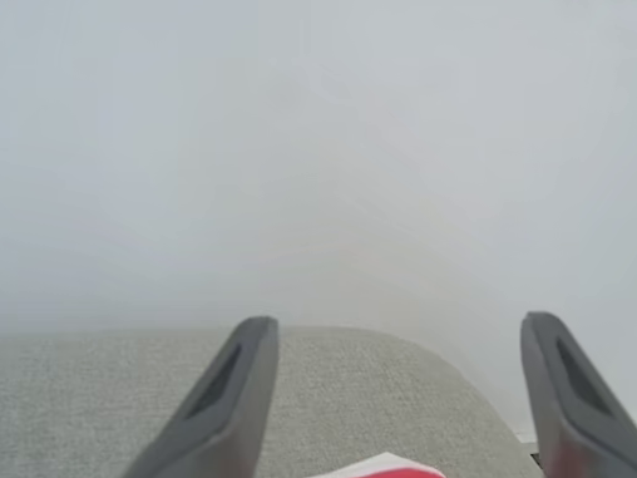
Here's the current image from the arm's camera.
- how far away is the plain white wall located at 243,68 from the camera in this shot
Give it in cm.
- 40.5 centimetres
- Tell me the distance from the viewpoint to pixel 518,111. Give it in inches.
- 17.9 inches
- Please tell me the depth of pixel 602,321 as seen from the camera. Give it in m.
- 0.581 metres
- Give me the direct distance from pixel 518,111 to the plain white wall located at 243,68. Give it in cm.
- 19.9 centimetres
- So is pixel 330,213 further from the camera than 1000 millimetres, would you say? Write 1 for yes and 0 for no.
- 0
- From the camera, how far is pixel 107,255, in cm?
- 43.7 centimetres
